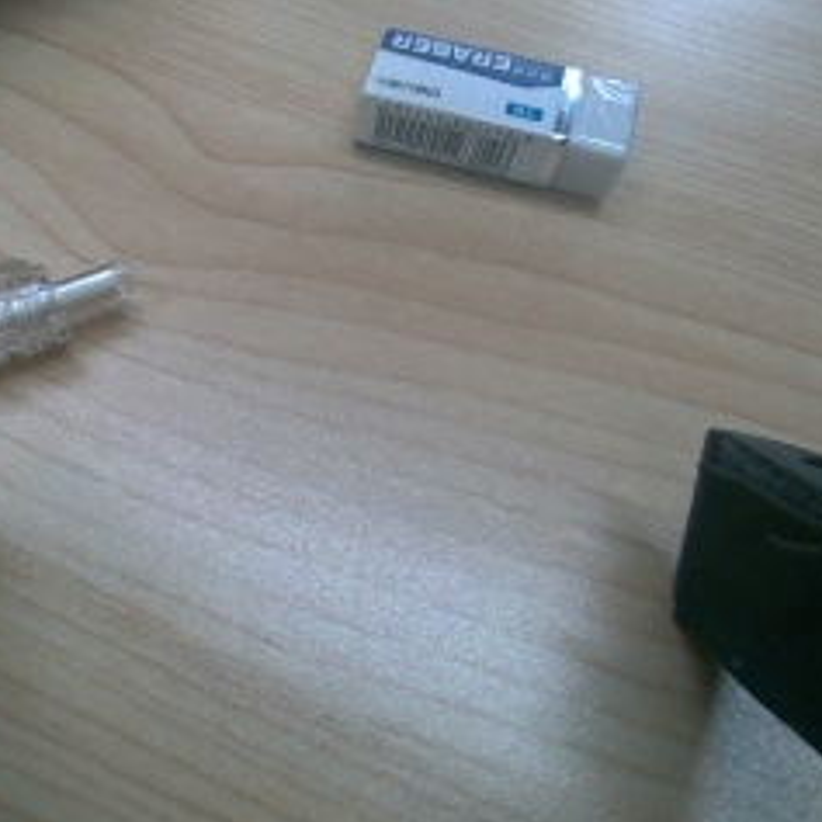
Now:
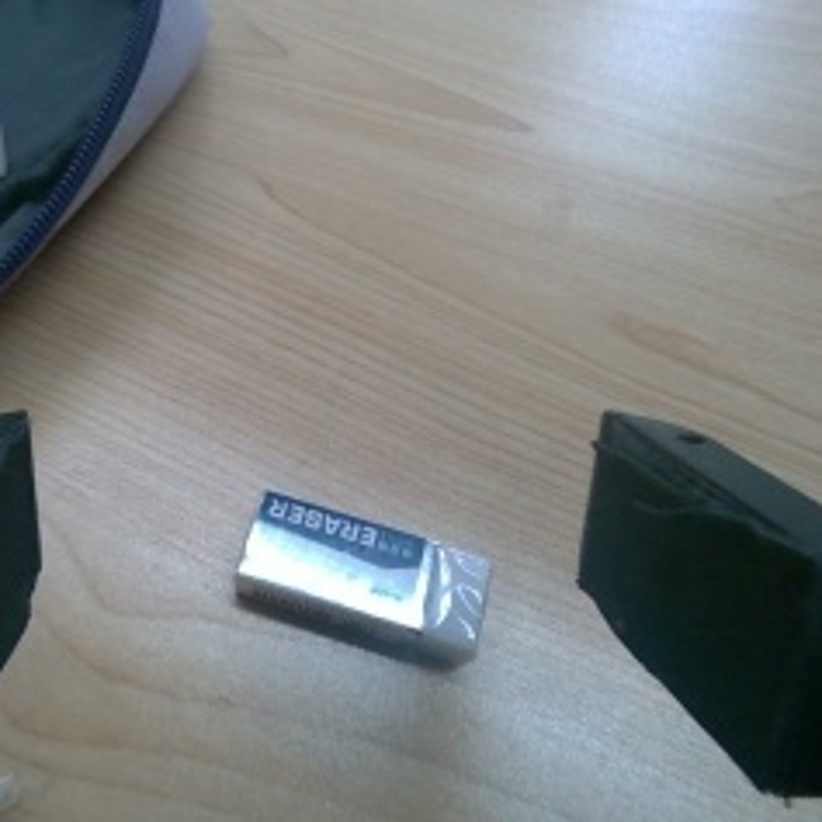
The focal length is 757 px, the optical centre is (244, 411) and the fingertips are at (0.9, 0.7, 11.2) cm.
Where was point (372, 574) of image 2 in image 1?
[509, 93]
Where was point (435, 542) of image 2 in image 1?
[575, 69]
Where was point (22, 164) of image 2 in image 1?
out of view
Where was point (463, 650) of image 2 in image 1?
[611, 161]
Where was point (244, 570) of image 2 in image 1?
[368, 91]
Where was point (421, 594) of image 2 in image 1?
[562, 111]
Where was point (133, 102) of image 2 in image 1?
out of view
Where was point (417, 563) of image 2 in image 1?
[557, 84]
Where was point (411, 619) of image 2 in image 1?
[552, 131]
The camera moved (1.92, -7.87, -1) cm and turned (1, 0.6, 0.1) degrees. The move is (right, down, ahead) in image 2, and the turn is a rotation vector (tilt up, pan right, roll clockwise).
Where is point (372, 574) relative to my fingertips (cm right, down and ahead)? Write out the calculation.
Match in image 1: (509, 93)
Lens distortion: small
Without the rotation = (509, 93) rotated by (-1, -0.6, -0.1) degrees = (498, 109)
Disparity in y = 109 - 574 = -465 px
Pixels from centre = 109 - 411 = -302 px
Depth = (focal length * move down - pixels from centre * move ahead) / disparity = (757 * (-7.87) - (-302) * (-1)) / (-465) = (-5957.59 - 302) / (-465) = -6259.59 / (-465) = 13.5 cm
Right of the camera = (x - centre x) * depth / focal length = (372 - 244) * 13.5 / 757 = 2.3 cm
Down from the camera = (y - centre y) * depth / focal length = (574 - 411) * 13.5 / 757 = 2.9 cm
From the fingertips = (right, down, depth) - fingertips = (2.3, 2.9, 13.5) - (0.9, 0.7, 11.2) = (1.4, 2.2, 2.3) cm
Between the fingers? no
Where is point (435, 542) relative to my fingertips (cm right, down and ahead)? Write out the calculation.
Match in image 1: (575, 69)
Lens distortion: small
Without the rotation = (575, 69) rotated by (-1, -0.6, -0.1) degrees = (563, 86)
Disparity in y = 86 - 542 = -456 px
Pixels from centre = 86 - 411 = -325 px
Depth = (focal length * move down - pixels from centre * move ahead) / disparity = (757 * (-7.87) - (-325) * (-1)) / (-456) = (-5957.59 - 325) / (-456) = -6282.59 / (-456) = 13.8 cm
Right of the camera = (x - centre x) * depth / focal length = (435 - 244) * 13.8 / 757 = 3.5 cm
Down from the camera = (y - centre y) * depth / focal length = (542 - 411) * 13.8 / 757 = 2.4 cm
From the fingertips = (right, down, depth) - fingertips = (3.5, 2.4, 13.8) - (0.9, 0.7, 11.2) = (2.6, 1.7, 2.6) cm
Between the fingers? no
